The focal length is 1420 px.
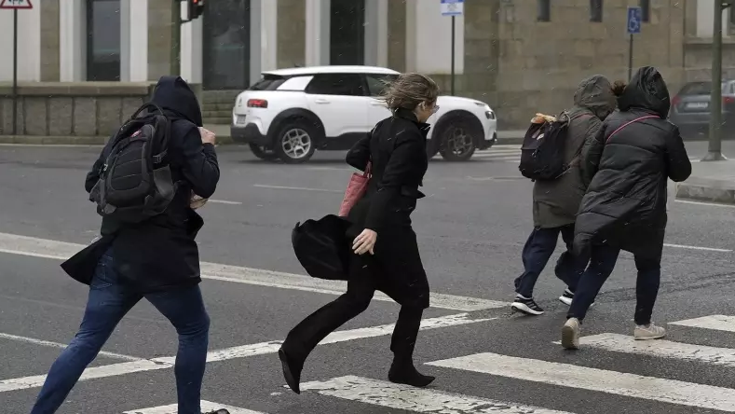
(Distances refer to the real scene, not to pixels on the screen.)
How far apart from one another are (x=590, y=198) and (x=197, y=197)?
299 cm

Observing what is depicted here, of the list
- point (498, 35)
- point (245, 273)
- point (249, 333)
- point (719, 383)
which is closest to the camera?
point (719, 383)

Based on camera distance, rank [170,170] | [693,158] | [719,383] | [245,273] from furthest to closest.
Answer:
[693,158], [245,273], [719,383], [170,170]

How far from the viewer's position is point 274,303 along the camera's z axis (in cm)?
961

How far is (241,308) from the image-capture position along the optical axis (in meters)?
9.42

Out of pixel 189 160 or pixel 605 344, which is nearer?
pixel 189 160

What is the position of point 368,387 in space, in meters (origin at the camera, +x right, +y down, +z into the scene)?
(0.00, 0.90, 7.04)

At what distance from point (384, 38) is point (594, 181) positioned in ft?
86.3

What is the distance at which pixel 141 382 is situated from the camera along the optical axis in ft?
23.4

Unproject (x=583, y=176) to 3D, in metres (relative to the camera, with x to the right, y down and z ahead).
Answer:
(1.37, -0.19, 8.99)

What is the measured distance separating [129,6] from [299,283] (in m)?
23.6

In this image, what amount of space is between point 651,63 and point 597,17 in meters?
2.57

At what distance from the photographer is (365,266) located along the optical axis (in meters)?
6.86

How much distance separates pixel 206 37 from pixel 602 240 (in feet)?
86.4

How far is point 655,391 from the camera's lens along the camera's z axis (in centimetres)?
697

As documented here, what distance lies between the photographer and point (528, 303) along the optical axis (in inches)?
360

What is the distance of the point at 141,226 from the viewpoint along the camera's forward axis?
575 cm

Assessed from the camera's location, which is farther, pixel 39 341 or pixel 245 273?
pixel 245 273

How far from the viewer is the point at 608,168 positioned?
8100 millimetres

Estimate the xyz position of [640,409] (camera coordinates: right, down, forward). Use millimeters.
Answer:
(1266, 940, 6577)

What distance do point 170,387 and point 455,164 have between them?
1578 cm

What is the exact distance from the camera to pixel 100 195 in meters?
5.70
